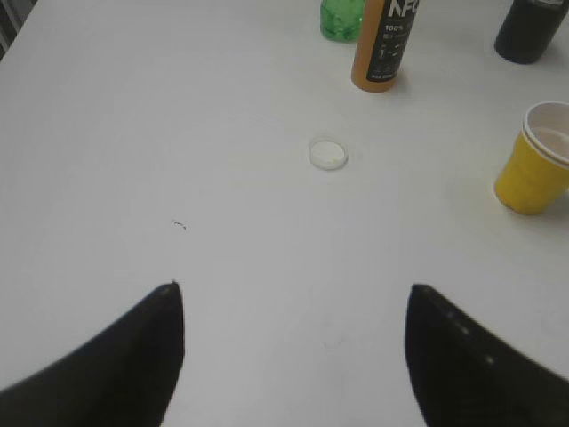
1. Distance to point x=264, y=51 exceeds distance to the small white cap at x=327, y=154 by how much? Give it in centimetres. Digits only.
9.5
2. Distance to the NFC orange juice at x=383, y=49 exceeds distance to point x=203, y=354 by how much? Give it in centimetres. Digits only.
13.4
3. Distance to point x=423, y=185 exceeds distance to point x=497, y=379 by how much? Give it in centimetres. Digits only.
34.9
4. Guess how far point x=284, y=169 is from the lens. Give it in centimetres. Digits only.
42.6
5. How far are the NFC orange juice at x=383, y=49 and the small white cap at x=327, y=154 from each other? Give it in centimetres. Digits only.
12.3
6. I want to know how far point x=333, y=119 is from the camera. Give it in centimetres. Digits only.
47.3
